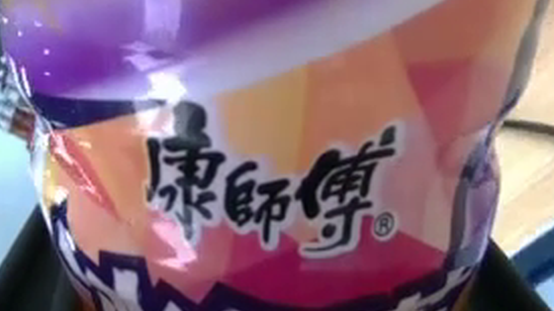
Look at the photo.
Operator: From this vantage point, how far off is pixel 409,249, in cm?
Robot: Approximately 7.4 centimeters.
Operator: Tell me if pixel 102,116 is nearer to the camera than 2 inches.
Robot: Nope.
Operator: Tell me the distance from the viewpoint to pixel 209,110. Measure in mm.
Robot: Approximately 62 millimeters.
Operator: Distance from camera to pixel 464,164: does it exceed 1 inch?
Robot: Yep.
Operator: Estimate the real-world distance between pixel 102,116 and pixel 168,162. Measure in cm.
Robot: Approximately 0.8 centimeters.
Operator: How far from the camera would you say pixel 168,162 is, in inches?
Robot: Approximately 2.5 inches.
